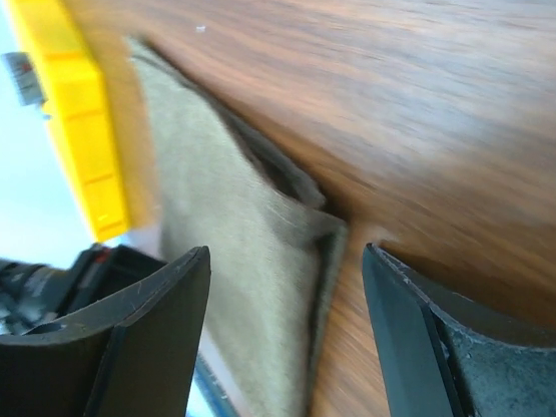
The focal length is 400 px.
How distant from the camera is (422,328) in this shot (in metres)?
0.09

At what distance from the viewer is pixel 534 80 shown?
0.269ft

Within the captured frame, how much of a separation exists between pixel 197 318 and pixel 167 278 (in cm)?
2.8

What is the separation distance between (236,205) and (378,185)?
109 mm

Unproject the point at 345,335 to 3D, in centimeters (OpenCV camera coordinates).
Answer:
(3.2, 6.1, 18.9)

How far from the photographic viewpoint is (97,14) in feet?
1.26

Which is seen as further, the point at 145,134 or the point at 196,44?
the point at 145,134

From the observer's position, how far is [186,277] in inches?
4.53

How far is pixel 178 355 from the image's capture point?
11.0 centimetres

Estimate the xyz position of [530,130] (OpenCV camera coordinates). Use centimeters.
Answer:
(5.7, -1.7, 8.6)

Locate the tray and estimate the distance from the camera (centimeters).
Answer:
[73, 120], 48.4 centimeters

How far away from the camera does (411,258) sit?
5.23 inches

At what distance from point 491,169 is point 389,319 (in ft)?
0.17

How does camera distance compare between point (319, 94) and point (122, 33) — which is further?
point (122, 33)

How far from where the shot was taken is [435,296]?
0.10m

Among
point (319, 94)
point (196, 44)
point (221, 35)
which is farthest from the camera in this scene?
point (196, 44)

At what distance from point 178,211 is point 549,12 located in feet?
0.99

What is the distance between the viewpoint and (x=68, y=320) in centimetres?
8.1
